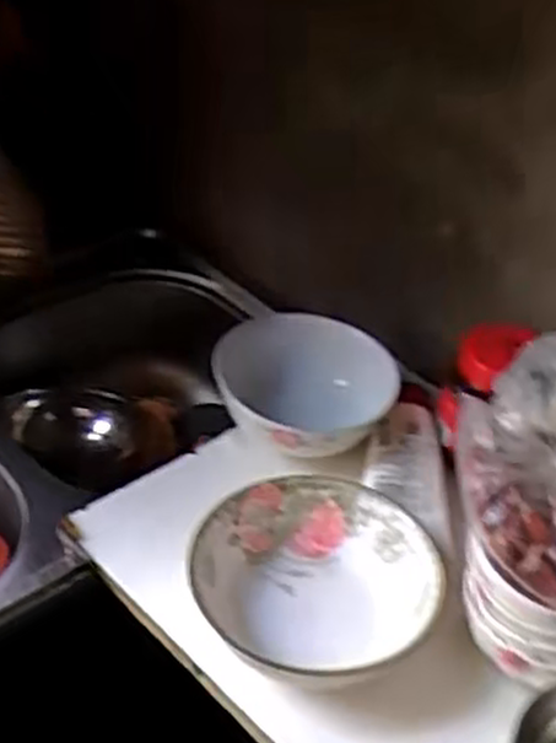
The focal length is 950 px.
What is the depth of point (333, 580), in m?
0.612
